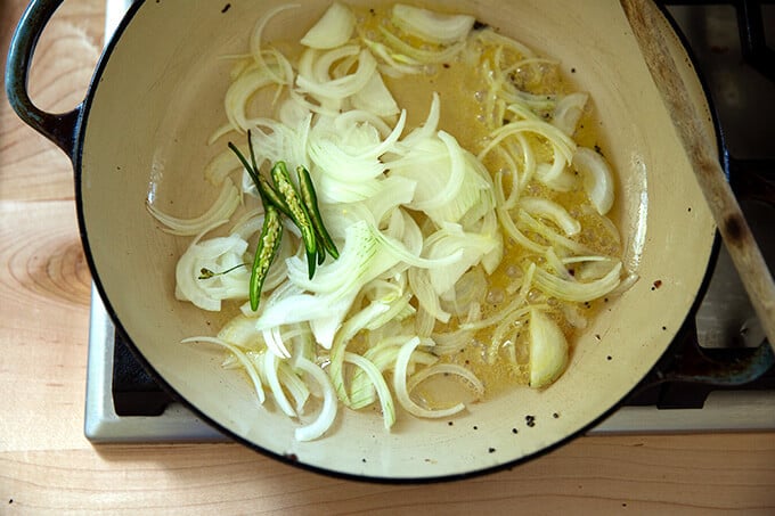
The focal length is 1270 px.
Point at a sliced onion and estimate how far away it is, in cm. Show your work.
Pixel: (578, 286)
Edge pixels: (537, 286), (618, 284)
Size in the image = √((618 − 537)² + (286 − 284)²) = 81 px
True size ≈ 4.0 cm
Distance from the camera = focal length × true size / size in the image = 1270 × 4.0 / 81 = 62.7 cm
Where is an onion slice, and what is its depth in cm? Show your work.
Pixel: (327, 402)
Edge pixels: (317, 365), (317, 437)
Size in the image = 437 − 365 = 72 px
True size ≈ 3.5 cm
Distance from the camera = focal length × true size / size in the image = 1270 × 3.5 / 72 = 61.7 cm
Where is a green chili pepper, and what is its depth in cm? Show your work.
Pixel: (296, 212)
Edge pixels: (277, 162), (313, 275)
Size in the image = √((313 − 277)² + (275 − 162)²) = 119 px
True size ≈ 5.8 cm
Distance from the camera = focal length × true size / size in the image = 1270 × 5.8 / 119 = 61.9 cm
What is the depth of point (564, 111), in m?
0.66
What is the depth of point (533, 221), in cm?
64.4
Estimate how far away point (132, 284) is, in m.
0.61
